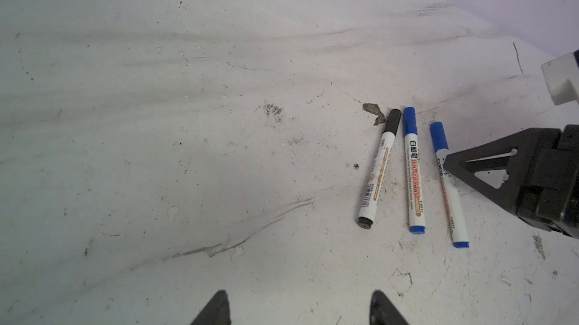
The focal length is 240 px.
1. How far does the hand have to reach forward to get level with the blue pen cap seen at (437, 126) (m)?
Moving straight along its axis, the tool tip reaches the level of the blue pen cap seen at (437, 126) after 0.222 m.
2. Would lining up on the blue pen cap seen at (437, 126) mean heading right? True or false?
true
